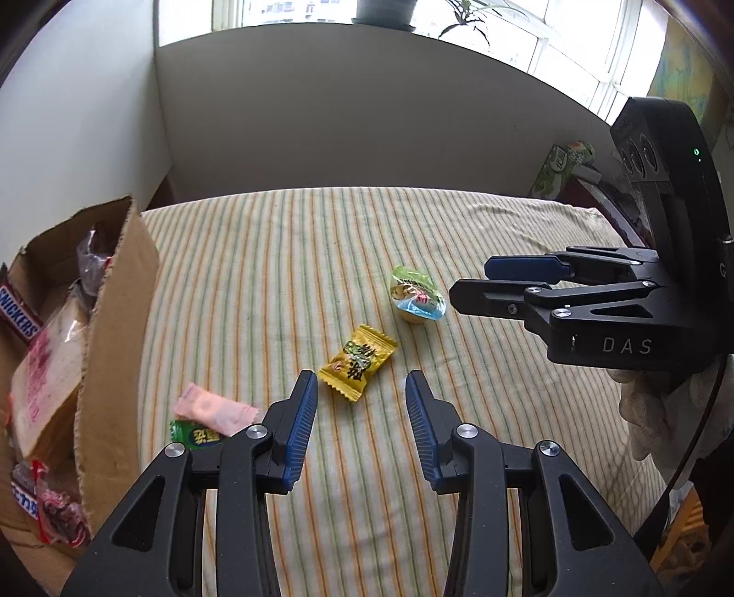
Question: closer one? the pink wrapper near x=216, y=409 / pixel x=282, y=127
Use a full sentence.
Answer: Checking the pink wrapper near x=216, y=409 against pixel x=282, y=127, the one with less depth is the pink wrapper near x=216, y=409.

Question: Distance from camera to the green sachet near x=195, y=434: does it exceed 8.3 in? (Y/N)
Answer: N

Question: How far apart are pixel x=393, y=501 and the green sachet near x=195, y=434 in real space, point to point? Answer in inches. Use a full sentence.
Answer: The distance of pixel x=393, y=501 from the green sachet near x=195, y=434 is about 4 in.

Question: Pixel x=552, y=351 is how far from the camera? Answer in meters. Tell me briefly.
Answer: The camera sees pixel x=552, y=351 at a depth of 0.08 m.

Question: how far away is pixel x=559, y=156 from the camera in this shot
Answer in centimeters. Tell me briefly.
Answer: The camera sees pixel x=559, y=156 at a depth of 64 cm.

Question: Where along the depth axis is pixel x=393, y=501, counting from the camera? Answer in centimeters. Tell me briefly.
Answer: Pixel x=393, y=501 sits 12 cm from the camera.

